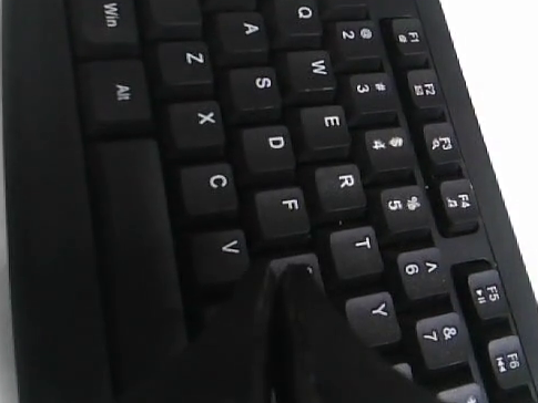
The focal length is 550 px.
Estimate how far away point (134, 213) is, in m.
0.14
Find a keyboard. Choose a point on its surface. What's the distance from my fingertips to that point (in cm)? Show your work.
Where the fingertips would meet: pixel (276, 333), depth ≈ 12.0 cm
Keyboard: pixel (227, 103), depth ≈ 16.0 cm
Forward = object depth - fingertip depth = 16.0 - 12.0 = 4.0 cm
Right of the fingertips ≈ -1.4 cm
Down from the fingertips ≈ -5.6 cm
Total distance = √(forward² + right² + down²) = √(4.0² + (-1.4)² + (-5.6)²) = 7.0 cm
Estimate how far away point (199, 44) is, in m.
0.16
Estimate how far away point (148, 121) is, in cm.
15.1
